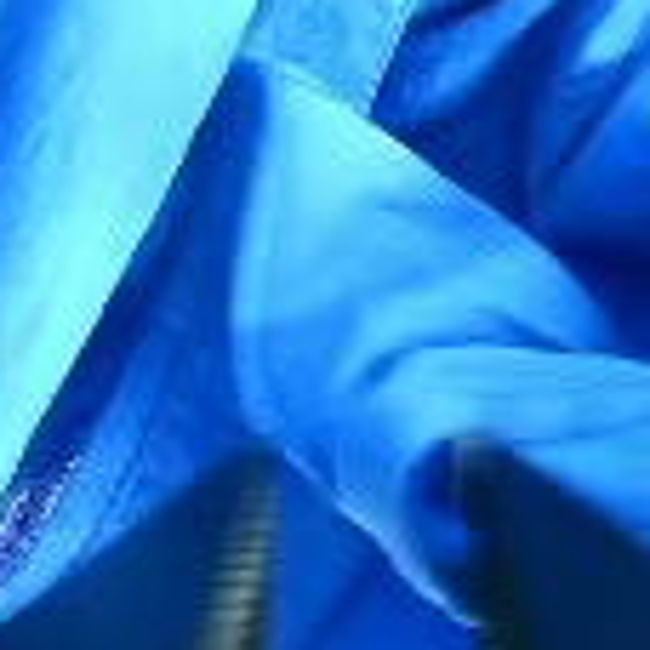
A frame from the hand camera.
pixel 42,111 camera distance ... 0.192 meters
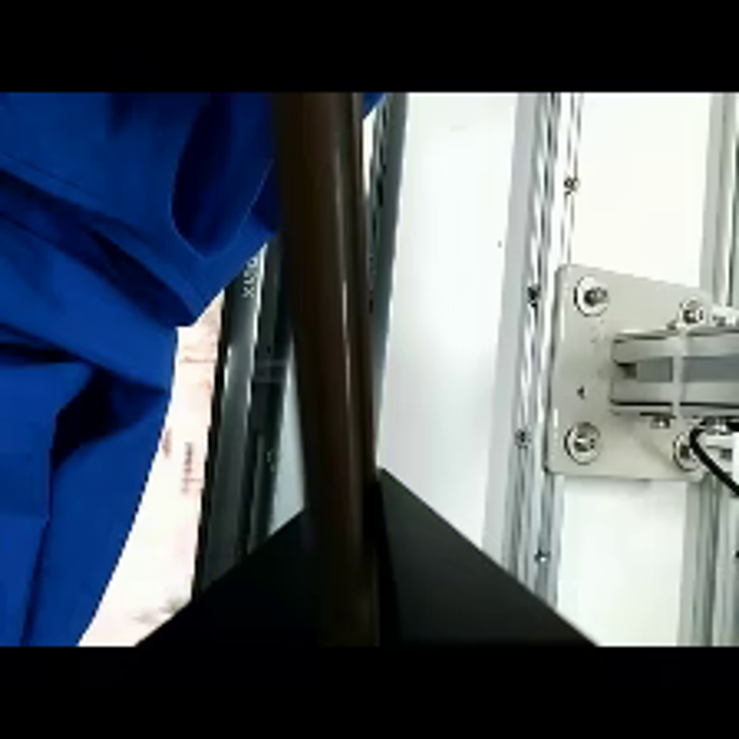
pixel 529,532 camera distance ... 0.371 meters
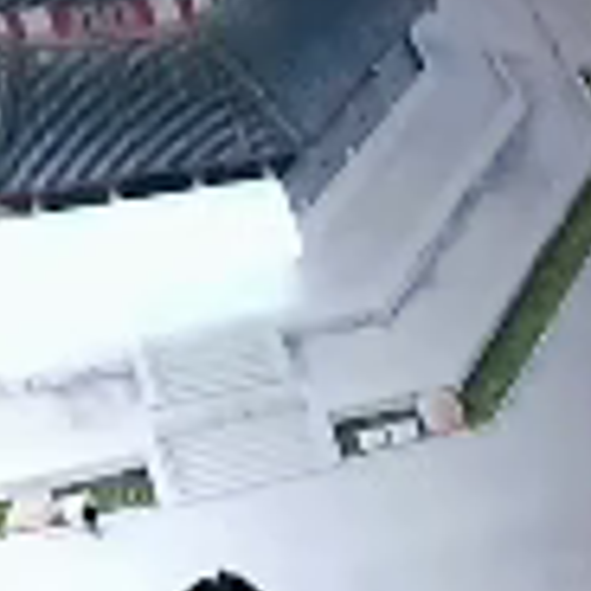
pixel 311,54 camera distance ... 0.587 meters
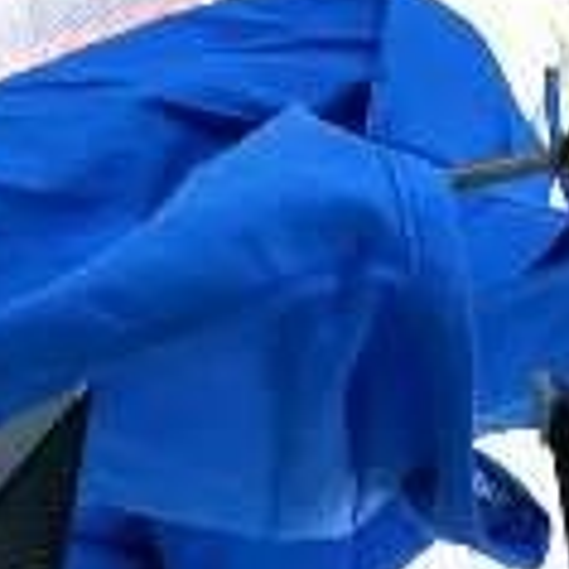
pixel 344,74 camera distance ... 0.614 meters
